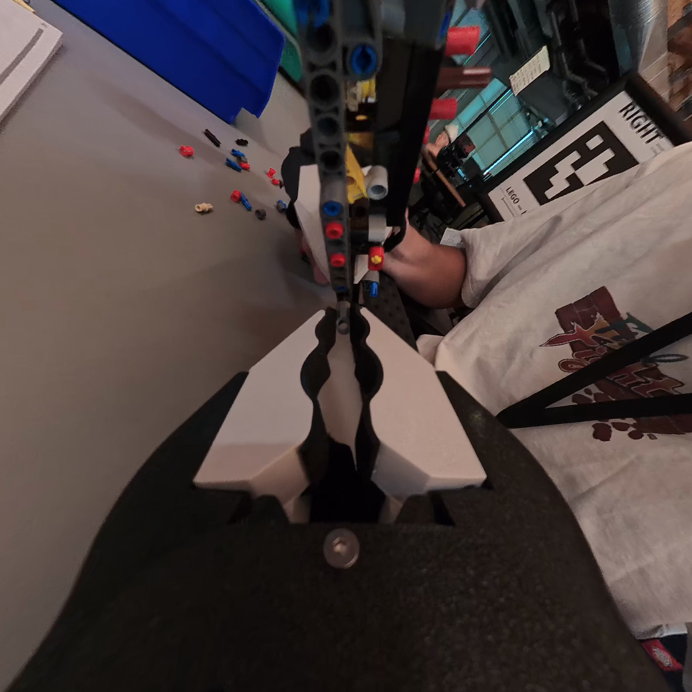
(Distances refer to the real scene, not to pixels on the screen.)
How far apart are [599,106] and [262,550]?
87.7 cm

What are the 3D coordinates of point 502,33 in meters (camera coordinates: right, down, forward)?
(2.583, -5.168, 4.799)

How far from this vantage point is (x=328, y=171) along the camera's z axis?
0.075 meters

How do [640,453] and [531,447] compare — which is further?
[531,447]

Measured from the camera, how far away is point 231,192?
0.269 m

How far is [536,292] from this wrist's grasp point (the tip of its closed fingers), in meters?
0.267

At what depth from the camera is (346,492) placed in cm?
18.9

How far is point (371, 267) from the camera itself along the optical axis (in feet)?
0.473

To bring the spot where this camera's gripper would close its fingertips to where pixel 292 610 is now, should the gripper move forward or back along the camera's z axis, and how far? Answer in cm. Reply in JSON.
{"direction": "back", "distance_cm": 11.0}

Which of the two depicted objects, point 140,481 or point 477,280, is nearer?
point 140,481

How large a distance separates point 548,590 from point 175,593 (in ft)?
0.188

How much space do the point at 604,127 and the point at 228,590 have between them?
2.832ft

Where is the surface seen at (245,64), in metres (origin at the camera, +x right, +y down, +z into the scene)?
(-0.098, -0.275, 0.283)

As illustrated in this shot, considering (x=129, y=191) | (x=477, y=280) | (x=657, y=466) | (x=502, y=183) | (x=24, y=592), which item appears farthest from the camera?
(x=502, y=183)

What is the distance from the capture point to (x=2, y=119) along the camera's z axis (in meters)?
0.156

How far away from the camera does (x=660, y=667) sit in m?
0.345

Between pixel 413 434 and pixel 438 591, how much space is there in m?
0.034

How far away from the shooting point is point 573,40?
4.153 metres

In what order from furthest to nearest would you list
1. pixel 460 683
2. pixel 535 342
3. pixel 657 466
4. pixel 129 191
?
1. pixel 535 342
2. pixel 657 466
3. pixel 129 191
4. pixel 460 683

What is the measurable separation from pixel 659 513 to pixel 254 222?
1.292ft

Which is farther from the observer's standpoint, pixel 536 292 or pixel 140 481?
pixel 536 292

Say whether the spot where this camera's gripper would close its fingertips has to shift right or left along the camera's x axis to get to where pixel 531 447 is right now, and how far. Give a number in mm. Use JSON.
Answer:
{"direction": "right", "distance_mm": 176}

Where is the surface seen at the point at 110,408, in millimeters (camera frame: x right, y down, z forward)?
(-103, 27, 126)

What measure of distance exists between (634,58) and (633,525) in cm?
501.5

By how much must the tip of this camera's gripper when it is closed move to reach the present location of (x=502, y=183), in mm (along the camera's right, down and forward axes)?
(364, -361, 521)

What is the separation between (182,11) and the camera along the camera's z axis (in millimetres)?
245

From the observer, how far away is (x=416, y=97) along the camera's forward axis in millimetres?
80
